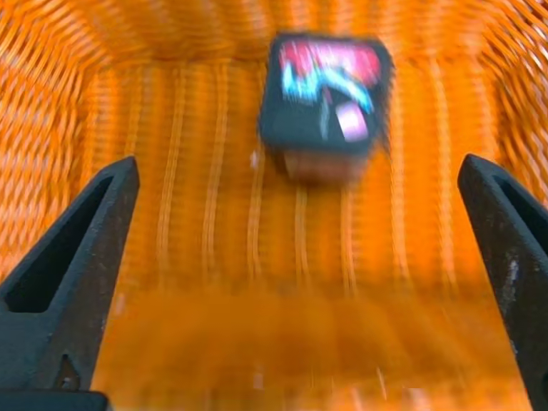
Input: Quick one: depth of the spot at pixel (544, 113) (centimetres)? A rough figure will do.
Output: 21 cm, roughly.
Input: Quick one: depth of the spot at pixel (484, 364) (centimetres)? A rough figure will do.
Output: 16 cm, roughly.
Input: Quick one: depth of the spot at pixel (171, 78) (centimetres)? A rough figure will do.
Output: 26 cm, roughly.
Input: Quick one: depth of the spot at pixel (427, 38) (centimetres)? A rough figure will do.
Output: 24 cm, roughly.
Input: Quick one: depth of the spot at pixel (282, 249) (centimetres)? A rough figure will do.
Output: 24 cm, roughly.
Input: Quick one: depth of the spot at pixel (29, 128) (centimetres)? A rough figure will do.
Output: 23 cm, roughly.
